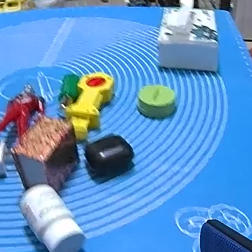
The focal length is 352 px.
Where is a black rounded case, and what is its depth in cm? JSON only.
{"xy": [110, 155], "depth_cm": 35.4}
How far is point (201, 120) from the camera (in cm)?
41.4
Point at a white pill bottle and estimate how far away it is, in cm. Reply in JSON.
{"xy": [50, 218], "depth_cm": 28.3}
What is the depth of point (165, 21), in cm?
53.1
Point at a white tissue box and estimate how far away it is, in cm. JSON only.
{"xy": [190, 39], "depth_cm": 47.7}
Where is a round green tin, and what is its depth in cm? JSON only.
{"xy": [157, 100], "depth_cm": 42.4}
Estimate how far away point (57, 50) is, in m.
0.60
